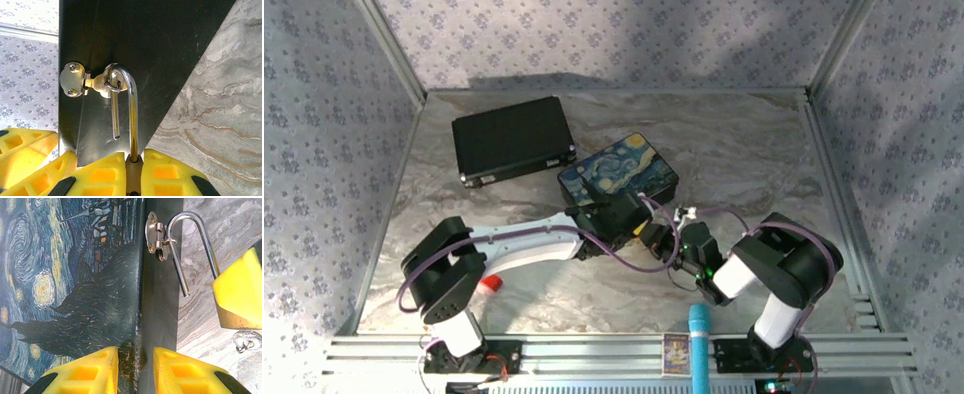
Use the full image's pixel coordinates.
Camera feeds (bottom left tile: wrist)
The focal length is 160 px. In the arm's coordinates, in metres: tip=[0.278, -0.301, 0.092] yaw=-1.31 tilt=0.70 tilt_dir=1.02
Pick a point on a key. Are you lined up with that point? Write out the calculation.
Key: at (247, 341)
Going straight down, the gripper lands at: (135, 356)
Error right in the image ≈ 0.060 m
Error up in the image ≈ 0.000 m
Image right, in the arm's axes = (cos(yaw), sin(yaw)) = (cos(-1.31), sin(-1.31)) = (0.258, -0.966)
Image up, in the arm's axes = (-sin(yaw), cos(yaw)) = (0.966, 0.258)
Move = error right · image right + error up · image up = 0.060 · (0.258, -0.966) + 0.000 · (0.966, 0.258) = (0.015, -0.058) m
Target = tip + move = (0.278, -0.301) + (0.015, -0.058) = (0.293, -0.359) m
Distance to move = √(0.015² + (-0.058)²) = 0.060 m
Lined up (within 0.02 m)? 0.060 ≥ 0.02, so no
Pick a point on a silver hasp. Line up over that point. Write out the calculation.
Silver hasp: at (155, 235)
Going straight down, the gripper lands at: (135, 356)
Error right in the image ≈ 0.013 m
Error up in the image ≈ 0.070 m
Image right, in the arm's axes = (cos(yaw), sin(yaw)) = (cos(-1.31), sin(-1.31)) = (0.258, -0.966)
Image up, in the arm's axes = (-sin(yaw), cos(yaw)) = (0.966, 0.258)
Move = error right · image right + error up · image up = 0.013 · (0.258, -0.966) + 0.070 · (0.966, 0.258) = (0.071, 0.006) m
Target = tip + move = (0.278, -0.301) + (0.071, 0.006) = (0.349, -0.295) m
Distance to move = √(0.071² + 0.006²) = 0.071 m
Lined up already (within 0.02 m)? 0.071 ≥ 0.02, so no
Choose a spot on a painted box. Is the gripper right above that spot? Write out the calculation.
Painted box: at (62, 279)
Going straight down, the gripper lands at: (135, 356)
Error right in the image ≈ -0.059 m
Error up in the image ≈ 0.049 m
Image right, in the arm's axes = (cos(yaw), sin(yaw)) = (cos(-1.31), sin(-1.31)) = (0.258, -0.966)
Image up, in the arm's axes = (-sin(yaw), cos(yaw)) = (0.966, 0.258)
Move = error right · image right + error up · image up = -0.059 · (0.258, -0.966) + 0.049 · (0.966, 0.258) = (0.032, 0.070) m
Target = tip + move = (0.278, -0.301) + (0.032, 0.070) = (0.310, -0.231) m
Distance to move = √(0.032² + 0.070²) = 0.077 m
Lined up (within 0.02 m)? 0.077 ≥ 0.02, so no
